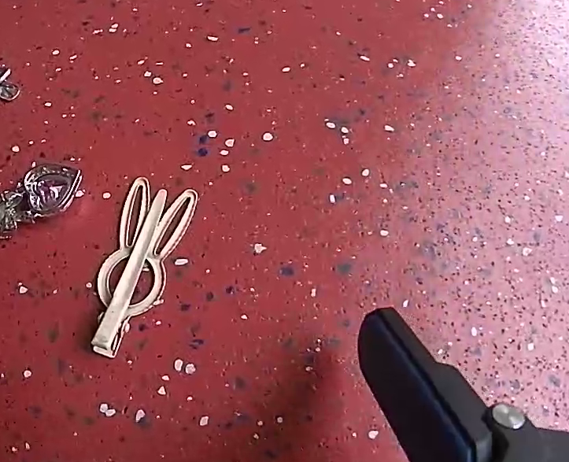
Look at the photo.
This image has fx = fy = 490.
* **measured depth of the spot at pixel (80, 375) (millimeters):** 121
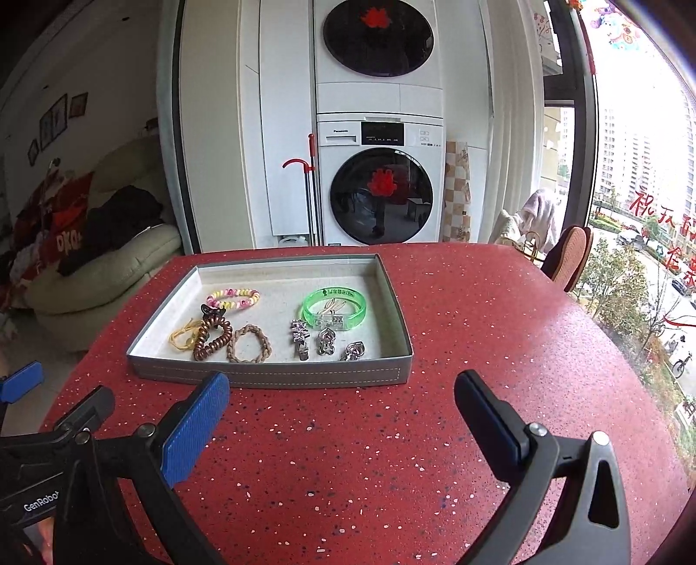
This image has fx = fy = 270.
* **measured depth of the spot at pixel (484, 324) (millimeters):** 295
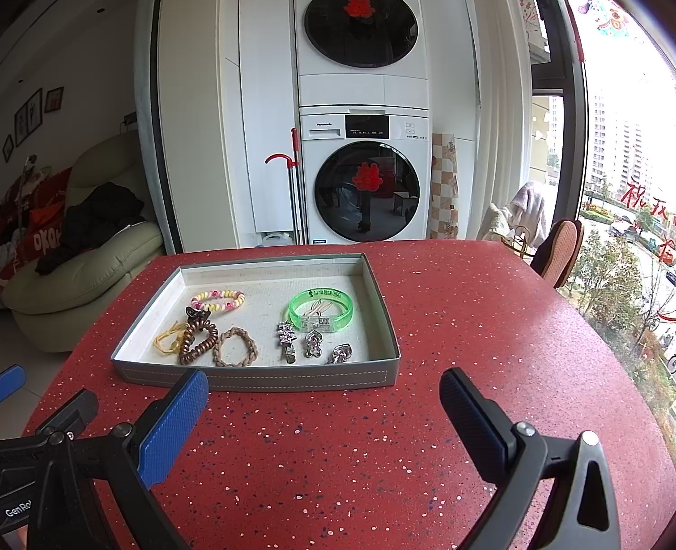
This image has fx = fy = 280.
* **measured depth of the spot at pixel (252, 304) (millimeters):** 346
